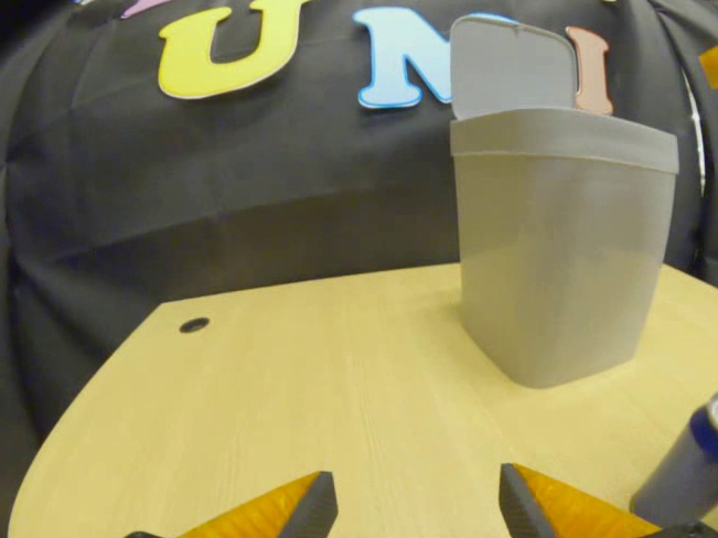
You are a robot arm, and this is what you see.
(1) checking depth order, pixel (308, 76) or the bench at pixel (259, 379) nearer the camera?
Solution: The bench at pixel (259, 379)
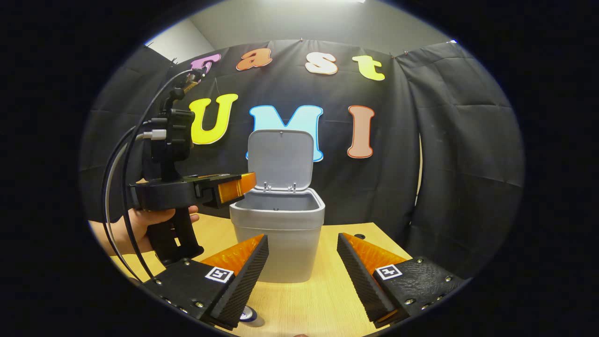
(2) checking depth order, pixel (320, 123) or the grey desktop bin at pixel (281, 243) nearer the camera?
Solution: The grey desktop bin at pixel (281, 243)
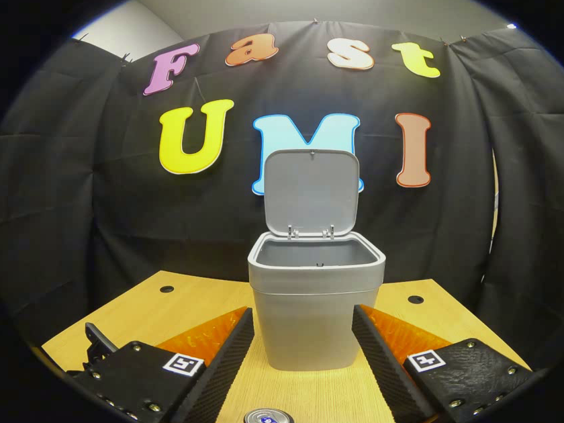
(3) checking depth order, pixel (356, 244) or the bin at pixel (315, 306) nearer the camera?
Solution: The bin at pixel (315, 306)
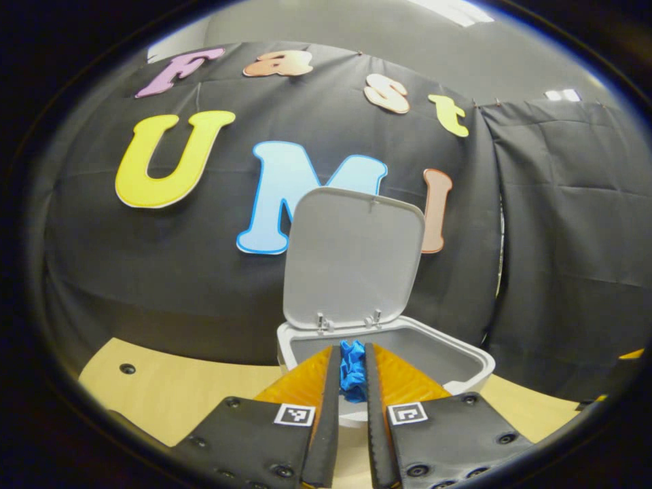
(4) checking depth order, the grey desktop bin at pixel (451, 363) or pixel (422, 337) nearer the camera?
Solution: The grey desktop bin at pixel (451, 363)
